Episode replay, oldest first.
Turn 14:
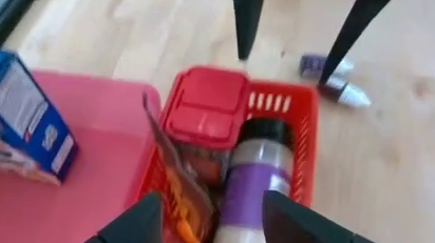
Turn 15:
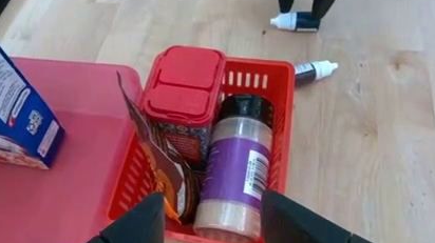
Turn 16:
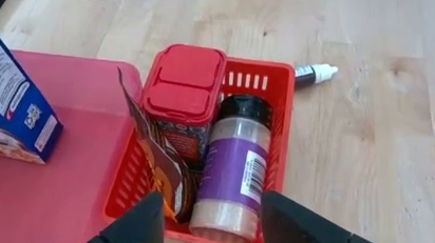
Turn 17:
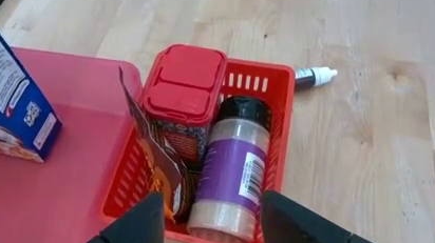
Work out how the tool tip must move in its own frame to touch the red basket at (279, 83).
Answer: Right: 7.1 cm, up: 0.7 cm, forward: 17.8 cm
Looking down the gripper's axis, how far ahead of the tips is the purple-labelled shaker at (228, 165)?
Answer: 12.6 cm
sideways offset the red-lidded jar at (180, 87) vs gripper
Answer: Left: 0.8 cm
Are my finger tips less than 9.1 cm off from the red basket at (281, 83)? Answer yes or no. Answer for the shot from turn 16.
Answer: No
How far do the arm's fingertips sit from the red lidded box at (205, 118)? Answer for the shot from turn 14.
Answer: 12.1 cm
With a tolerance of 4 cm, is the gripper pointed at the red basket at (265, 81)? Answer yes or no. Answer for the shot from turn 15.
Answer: No
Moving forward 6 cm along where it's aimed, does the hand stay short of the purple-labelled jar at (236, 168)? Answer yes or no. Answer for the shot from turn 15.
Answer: Yes
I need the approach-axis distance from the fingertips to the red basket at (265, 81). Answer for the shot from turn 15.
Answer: 18.5 cm
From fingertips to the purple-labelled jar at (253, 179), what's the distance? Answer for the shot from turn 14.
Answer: 13.6 cm
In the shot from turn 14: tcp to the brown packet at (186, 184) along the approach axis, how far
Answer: 5.9 cm
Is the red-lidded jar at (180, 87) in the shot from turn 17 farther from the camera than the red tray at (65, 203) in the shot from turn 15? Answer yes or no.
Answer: No
